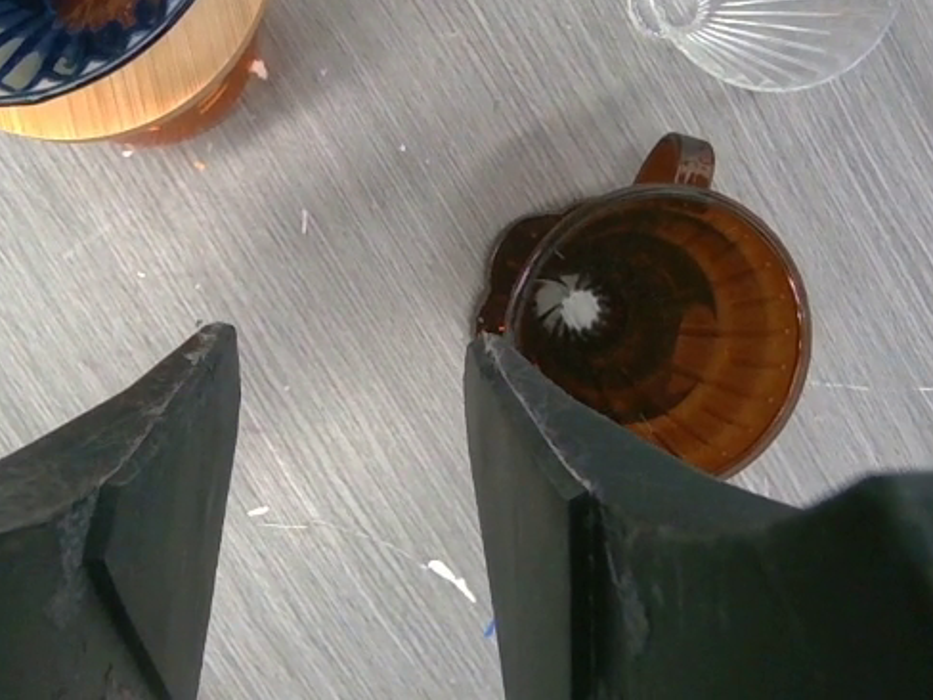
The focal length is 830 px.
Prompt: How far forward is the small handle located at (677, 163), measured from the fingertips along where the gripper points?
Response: 12.3 centimetres

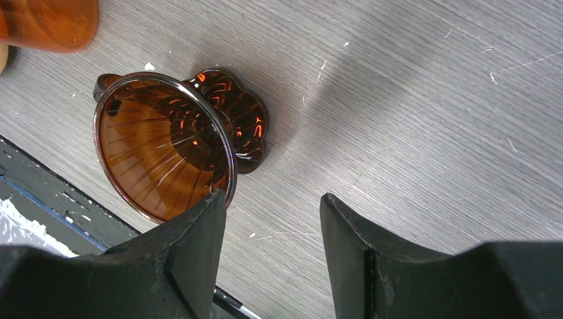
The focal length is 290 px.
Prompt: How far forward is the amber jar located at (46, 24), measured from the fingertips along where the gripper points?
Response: 14.4 centimetres

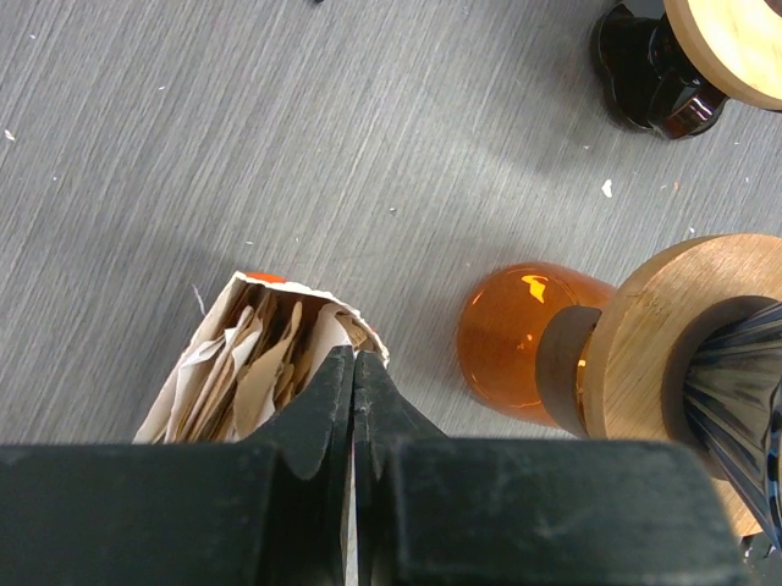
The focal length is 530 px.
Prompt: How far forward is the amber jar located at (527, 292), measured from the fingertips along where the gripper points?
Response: 8.9 centimetres

